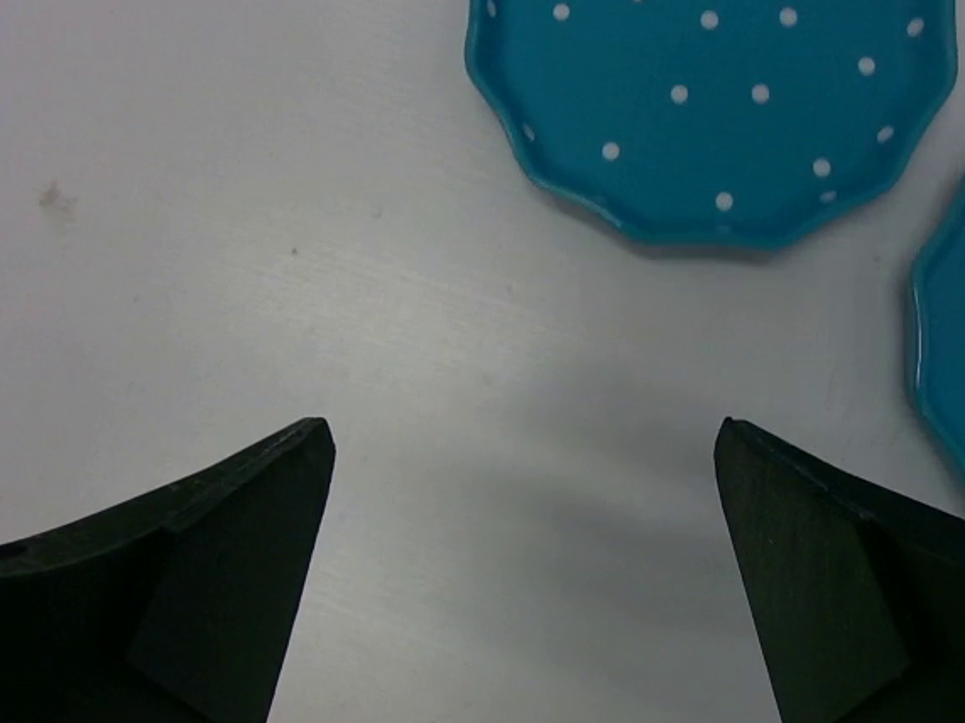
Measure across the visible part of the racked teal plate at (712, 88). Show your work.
Real span ~ 18.9 cm
Edges: (482, 92), (948, 92)
Apparent span = 948 - 482 = 466 px
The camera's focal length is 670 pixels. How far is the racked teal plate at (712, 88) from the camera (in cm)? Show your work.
Depth = focal length * real span / apparent span = 670 * 18.9 / 466 = 27.2 cm
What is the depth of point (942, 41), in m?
0.271
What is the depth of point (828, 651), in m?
0.092
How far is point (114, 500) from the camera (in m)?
0.275
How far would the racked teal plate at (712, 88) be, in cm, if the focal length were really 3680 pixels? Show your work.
Depth = focal length * real span / apparent span = 3680 * 18.9 / 466 = 149.3 cm
